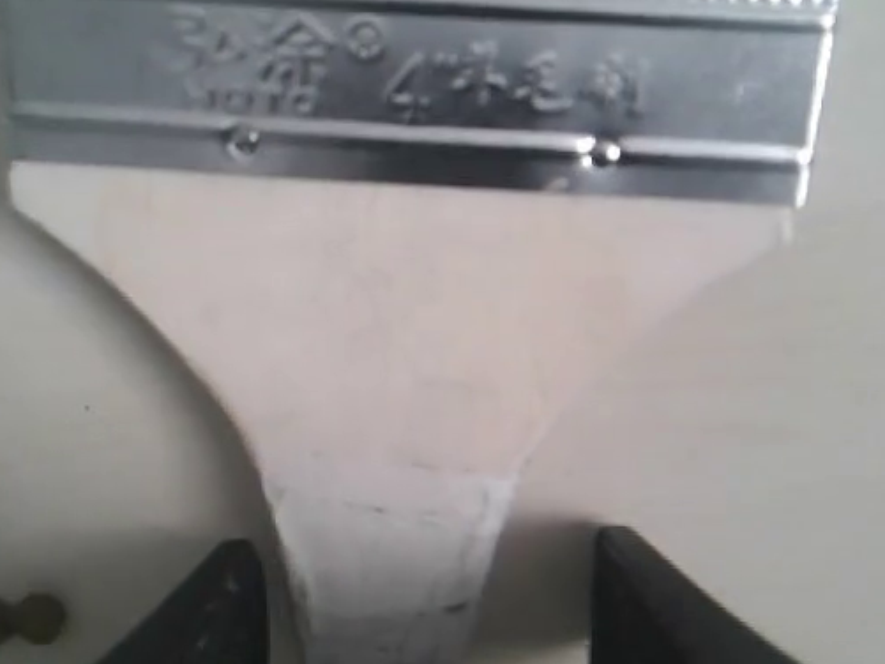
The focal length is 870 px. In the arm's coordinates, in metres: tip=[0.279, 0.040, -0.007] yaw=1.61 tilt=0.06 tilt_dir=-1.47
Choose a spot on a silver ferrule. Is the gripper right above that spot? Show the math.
Silver ferrule: pixel (416, 82)
Spot straight below the gripper: (423, 600)
Offset right in the picture ~ -0.003 m
Offset up in the picture ~ 0.068 m
Picture right, in the arm's axes = (cos(yaw), sin(yaw)) = (cos(1.61), sin(1.61)) = (-0.039, 0.999)
Picture up, in the arm's axes = (-sin(yaw), cos(yaw)) = (-0.999, -0.039)
Move = offset right * picture right + offset up * picture up = -0.003 * (-0.039, 0.999) + 0.068 * (-0.999, -0.039) = (-0.068, -0.006) m
Goal = tip + move = (0.279, 0.040) + (-0.068, -0.006) = (0.211, 0.034) m
Length of the move = sqrt((-0.068)**2 + (-0.006)**2) = 0.068 m
Lined up (within 0.02 m)? 0.068 >= 0.02, so no
